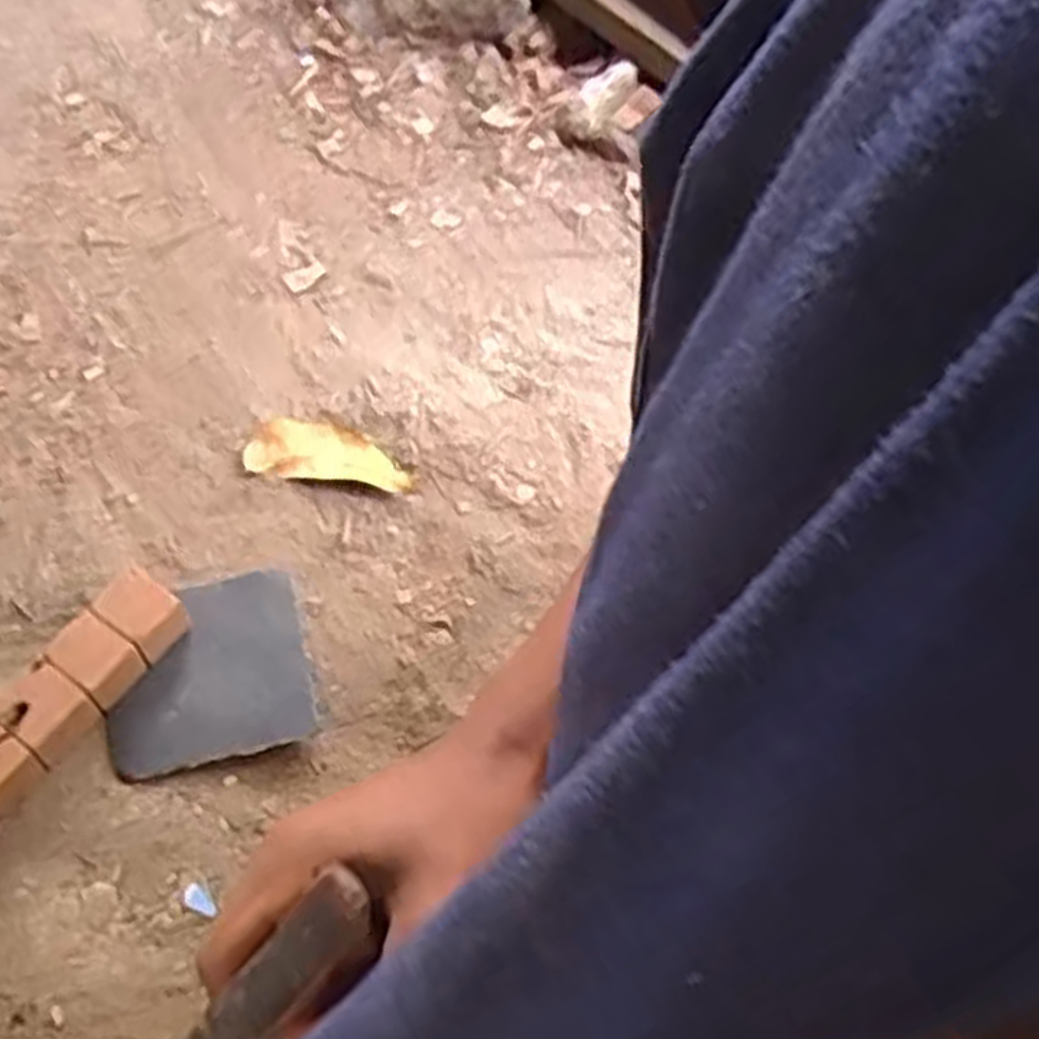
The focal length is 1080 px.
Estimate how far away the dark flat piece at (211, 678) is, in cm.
61.0
